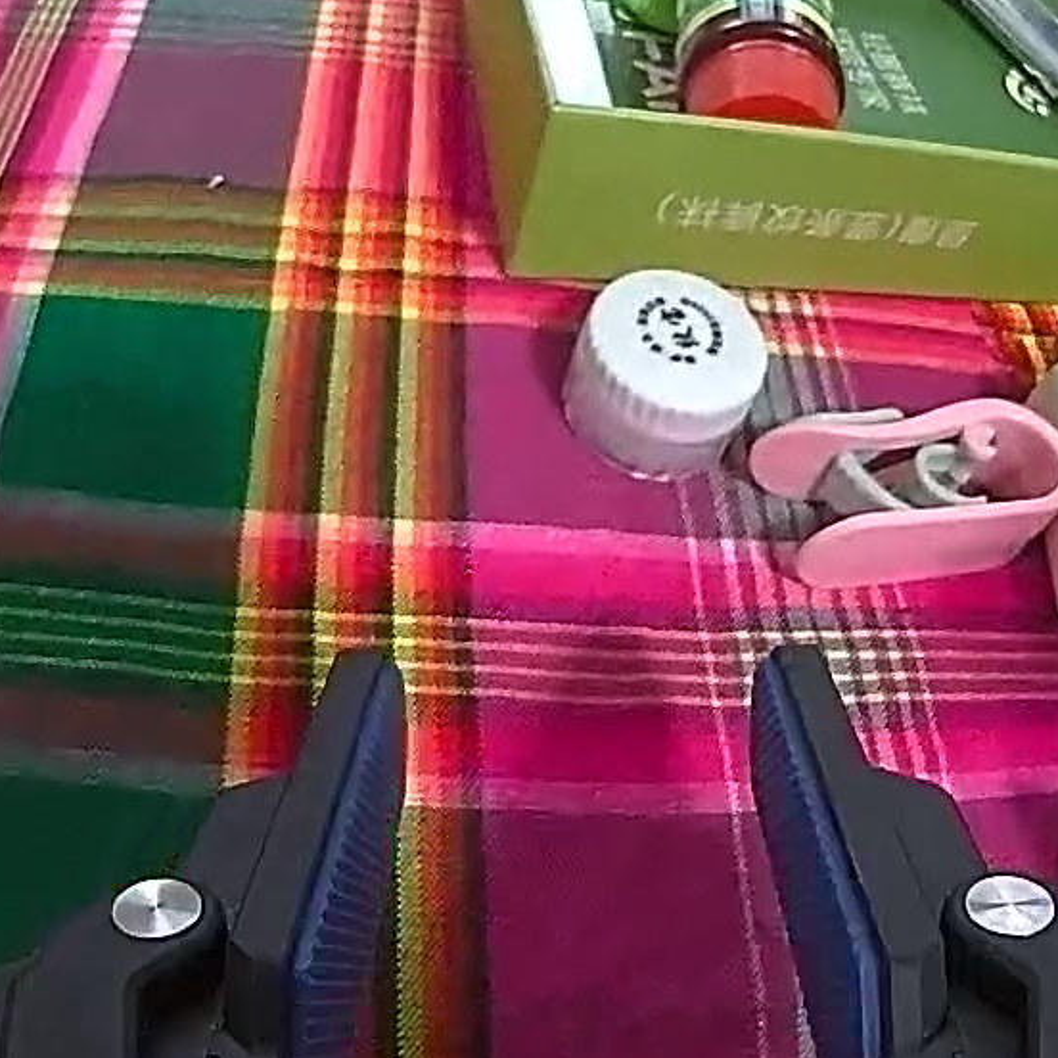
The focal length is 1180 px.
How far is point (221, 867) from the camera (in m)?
0.083
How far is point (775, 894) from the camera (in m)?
0.135
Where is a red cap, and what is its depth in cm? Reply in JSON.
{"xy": [746, 81], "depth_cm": 19.2}
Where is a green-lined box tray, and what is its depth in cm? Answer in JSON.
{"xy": [949, 186], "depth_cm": 18.7}
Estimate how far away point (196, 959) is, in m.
0.072
